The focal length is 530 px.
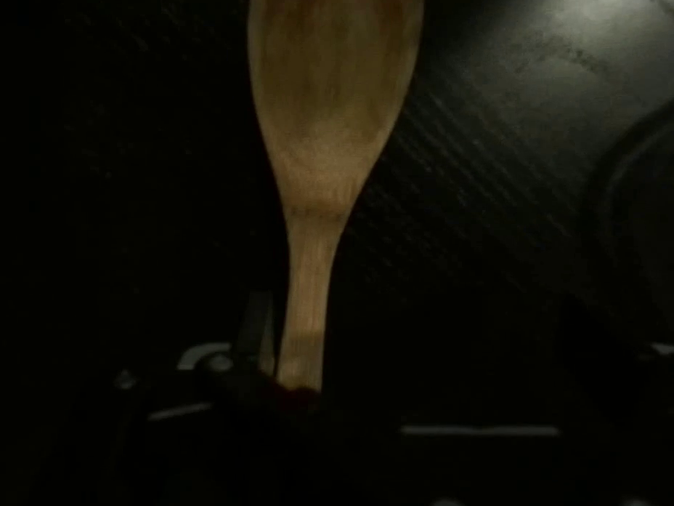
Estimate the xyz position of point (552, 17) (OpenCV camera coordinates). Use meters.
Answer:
(0.066, -0.072, 0.166)

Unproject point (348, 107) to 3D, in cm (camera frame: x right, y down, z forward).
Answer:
(0.3, -4.3, 15.7)

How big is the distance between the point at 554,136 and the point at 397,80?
2.28 inches

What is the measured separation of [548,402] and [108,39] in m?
0.194

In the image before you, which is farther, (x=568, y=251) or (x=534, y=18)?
(x=568, y=251)

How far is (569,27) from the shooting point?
0.551 ft

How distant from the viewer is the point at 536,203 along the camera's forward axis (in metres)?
0.182

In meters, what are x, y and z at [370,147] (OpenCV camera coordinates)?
(0.010, -0.031, 0.161)

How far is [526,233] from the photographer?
18.4 cm

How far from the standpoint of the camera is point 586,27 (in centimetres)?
16.9

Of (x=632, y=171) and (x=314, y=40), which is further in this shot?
(x=632, y=171)

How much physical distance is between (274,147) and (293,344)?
62 mm

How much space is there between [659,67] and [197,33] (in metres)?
0.145

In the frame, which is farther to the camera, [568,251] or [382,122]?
[568,251]

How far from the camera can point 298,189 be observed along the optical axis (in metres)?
0.161

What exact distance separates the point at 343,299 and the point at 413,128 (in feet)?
0.199

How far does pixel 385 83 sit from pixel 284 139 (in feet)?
0.110

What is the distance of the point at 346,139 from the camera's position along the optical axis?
15.9 cm

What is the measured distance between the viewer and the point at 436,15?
0.531 ft

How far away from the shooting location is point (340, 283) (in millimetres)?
180

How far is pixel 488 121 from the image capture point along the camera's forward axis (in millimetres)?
172
